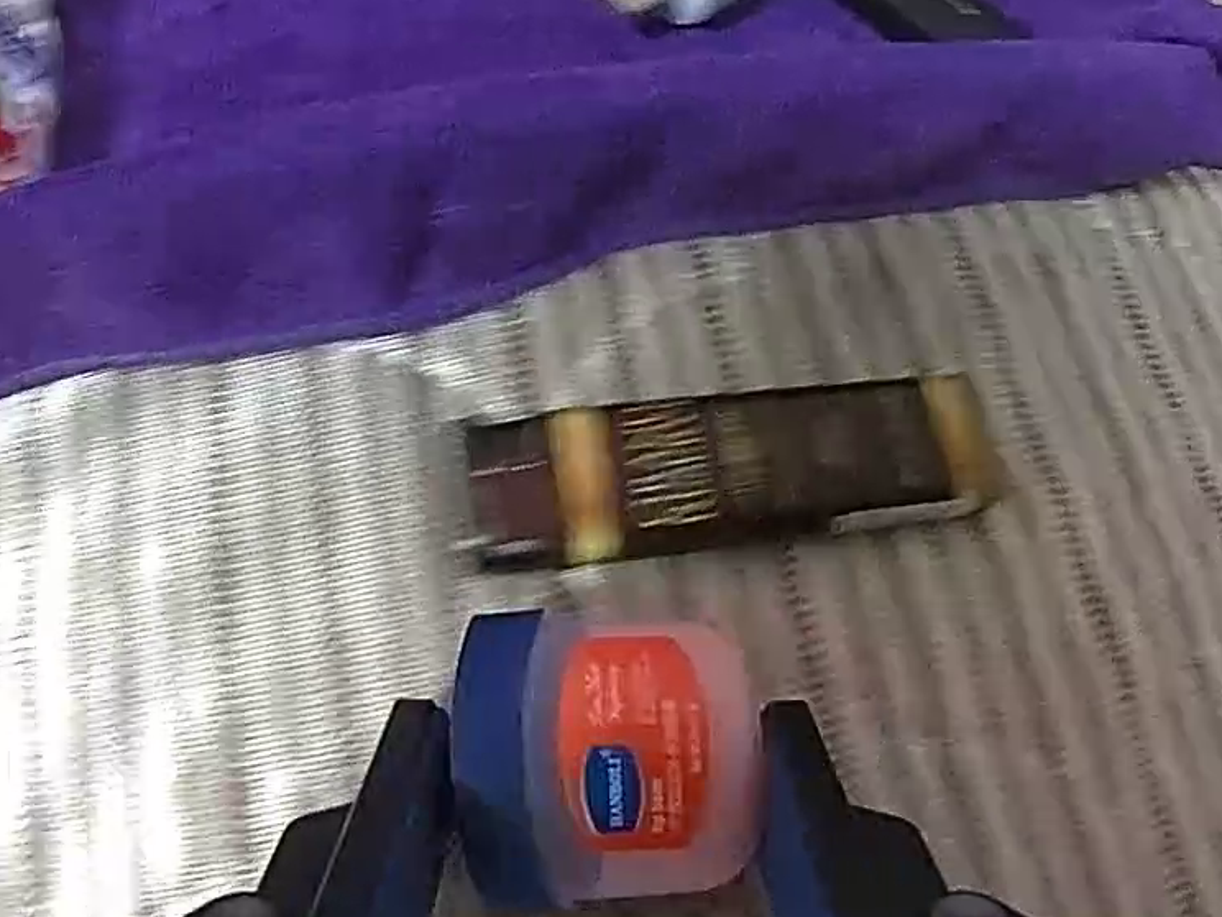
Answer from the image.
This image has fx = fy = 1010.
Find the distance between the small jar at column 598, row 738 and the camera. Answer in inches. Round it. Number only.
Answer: 4
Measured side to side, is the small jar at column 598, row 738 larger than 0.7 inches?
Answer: yes
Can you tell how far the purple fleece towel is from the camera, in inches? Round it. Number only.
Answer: 5
